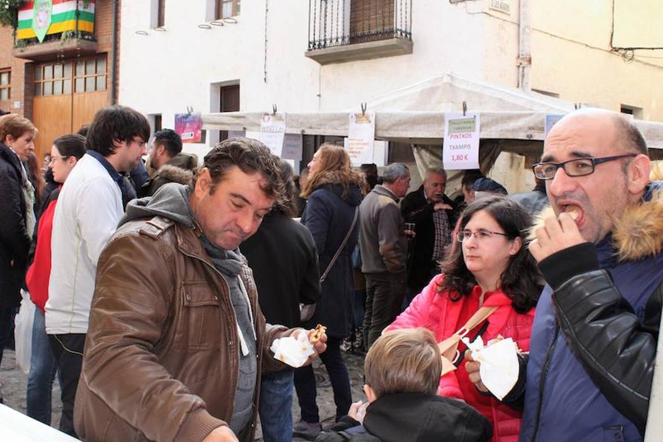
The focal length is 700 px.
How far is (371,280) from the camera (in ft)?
20.6

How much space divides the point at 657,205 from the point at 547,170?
0.98ft

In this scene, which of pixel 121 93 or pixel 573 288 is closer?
pixel 573 288

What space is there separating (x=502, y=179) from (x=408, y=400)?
31.0 ft

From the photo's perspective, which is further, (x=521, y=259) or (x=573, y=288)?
(x=521, y=259)

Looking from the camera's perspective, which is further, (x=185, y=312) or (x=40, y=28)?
(x=40, y=28)

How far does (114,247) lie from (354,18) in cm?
1117

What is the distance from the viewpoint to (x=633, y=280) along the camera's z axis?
170 centimetres

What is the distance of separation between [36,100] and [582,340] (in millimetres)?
18044

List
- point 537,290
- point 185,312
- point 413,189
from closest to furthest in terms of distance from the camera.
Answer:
point 185,312 → point 537,290 → point 413,189

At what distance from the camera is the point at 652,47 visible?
14229 millimetres

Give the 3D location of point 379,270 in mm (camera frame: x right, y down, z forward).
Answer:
(425, 438, 6154)

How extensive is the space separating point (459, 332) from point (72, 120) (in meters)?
15.8

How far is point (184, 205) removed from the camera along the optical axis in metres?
1.95

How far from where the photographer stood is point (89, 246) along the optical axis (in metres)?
3.08

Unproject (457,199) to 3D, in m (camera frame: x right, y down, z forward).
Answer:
(1.37, -0.24, 7.61)

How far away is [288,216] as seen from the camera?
3.98 m

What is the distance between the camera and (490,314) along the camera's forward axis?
2639 mm

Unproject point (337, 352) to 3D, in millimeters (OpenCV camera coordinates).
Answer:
(37, 884, 4684)

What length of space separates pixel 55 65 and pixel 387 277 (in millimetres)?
13645

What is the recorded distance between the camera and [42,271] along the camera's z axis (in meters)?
3.58

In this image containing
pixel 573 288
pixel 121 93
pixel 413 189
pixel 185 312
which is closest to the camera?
pixel 573 288

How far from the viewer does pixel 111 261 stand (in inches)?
71.5
